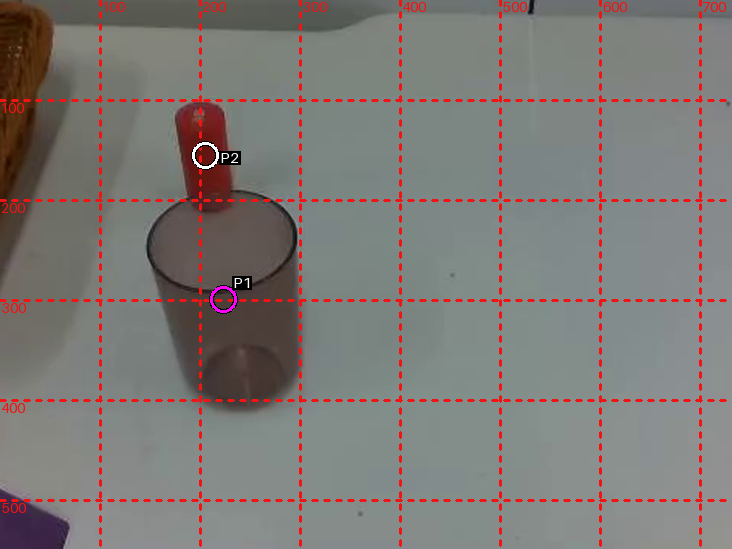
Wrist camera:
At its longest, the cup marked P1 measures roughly 0.101 metres.
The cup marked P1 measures 0.064 metres across.
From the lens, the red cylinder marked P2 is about 0.558 metres away.
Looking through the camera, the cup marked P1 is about 0.417 metres away.
